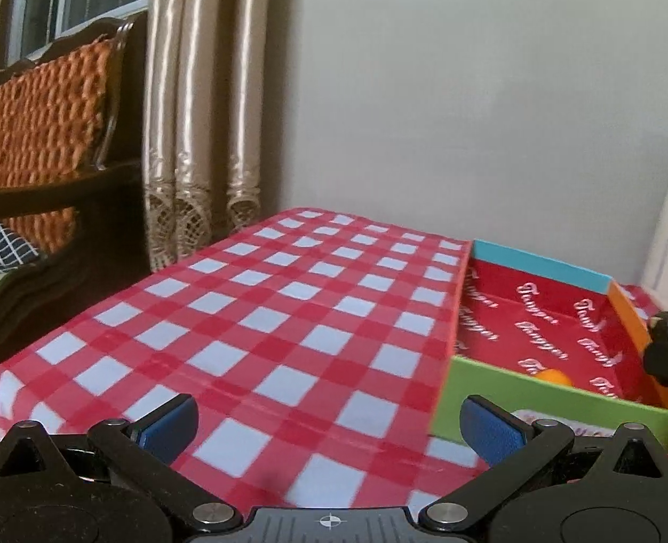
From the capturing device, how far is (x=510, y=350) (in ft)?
1.03

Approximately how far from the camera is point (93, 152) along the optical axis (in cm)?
65.9

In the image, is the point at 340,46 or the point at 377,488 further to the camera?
the point at 340,46

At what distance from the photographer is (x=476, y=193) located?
24.07 inches

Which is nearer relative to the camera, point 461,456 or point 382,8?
point 461,456

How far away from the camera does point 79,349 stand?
25.8 centimetres

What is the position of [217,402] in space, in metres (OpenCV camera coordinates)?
(-0.072, 0.080, 0.231)

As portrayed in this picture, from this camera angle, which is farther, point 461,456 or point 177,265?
point 177,265

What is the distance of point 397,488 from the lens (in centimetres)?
18.3

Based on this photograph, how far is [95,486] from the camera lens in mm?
58

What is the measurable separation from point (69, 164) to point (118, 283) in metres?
0.27

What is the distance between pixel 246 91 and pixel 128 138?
0.27 m

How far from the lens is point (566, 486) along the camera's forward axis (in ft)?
0.20

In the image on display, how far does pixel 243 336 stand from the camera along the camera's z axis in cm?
30.2

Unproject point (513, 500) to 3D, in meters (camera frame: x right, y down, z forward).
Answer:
(0.033, 0.041, 0.058)

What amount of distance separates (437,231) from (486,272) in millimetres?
258

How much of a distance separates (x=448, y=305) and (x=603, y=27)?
52.8cm

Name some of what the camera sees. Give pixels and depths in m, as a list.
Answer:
- wooden wicker chair [27,146]: 0.741 m
- box [544,403]: 0.183 m
